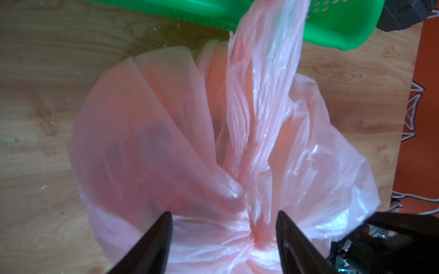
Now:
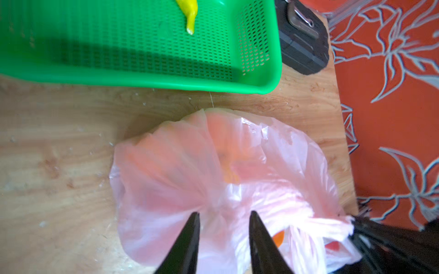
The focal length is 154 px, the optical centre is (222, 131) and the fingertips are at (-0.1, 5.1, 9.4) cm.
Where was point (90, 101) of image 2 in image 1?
[89, 31]
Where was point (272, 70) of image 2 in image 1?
[368, 13]
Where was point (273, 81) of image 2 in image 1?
[363, 31]
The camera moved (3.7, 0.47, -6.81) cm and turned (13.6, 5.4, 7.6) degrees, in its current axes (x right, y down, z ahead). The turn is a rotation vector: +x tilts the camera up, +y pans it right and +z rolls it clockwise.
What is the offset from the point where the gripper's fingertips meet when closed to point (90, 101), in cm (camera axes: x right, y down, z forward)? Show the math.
In image 1: (89, 31)
Lens distortion: small
Corrected for the turn = (89, 31) rotated by (-13.6, -5.4, -7.6) degrees = (68, 89)
Shift in x = 68 − 90 = -22 px
Pixels from centre = 68 − 222 = -154 px
Depth = (focal length × move right − pixels from centre × move ahead) ÷ shift = (154 × 3.7 − (-154) × (-6.81)) ÷ (-22) = (569.8 − 1048.74) ÷ (-22) = -478.94 ÷ (-22) = 21.8 cm
Right of the camera ≈ -18.9 cm
Down from the camera ≈ -4.1 cm
From the fingertips = (right, down, depth) − fingertips = (-18.9, -4.1, 21.8) − (-0.1, 5.1, 9.4) = (-18.8, -9.2, 12.4) cm
Between the fingers? no
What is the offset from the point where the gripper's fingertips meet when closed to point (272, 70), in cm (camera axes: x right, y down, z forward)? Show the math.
In image 1: (368, 13)
Lens distortion: small
Corrected for the turn = (368, 13) rotated by (-13.6, -5.4, -7.6) degrees = (315, 55)
Shift in x = 315 − 272 = 43 px
Pixels from centre = 315 − 222 = 93 px
Depth = (focal length × move right − pixels from centre × move ahead) ÷ shift = (154 × 3.7 − 93 × (-6.81)) ÷ 43 = (569.8 − (-633.33)) ÷ 43 = 1203.13 ÷ 43 = 28.0 cm
Right of the camera ≈ 9.0 cm
Down from the camera ≈ -10.4 cm
From the fingertips = (right, down, depth) − fingertips = (9.0, -10.4, 28.0) − (-0.1, 5.1, 9.4) = (9.1, -15.5, 18.6) cm
Between the fingers? no
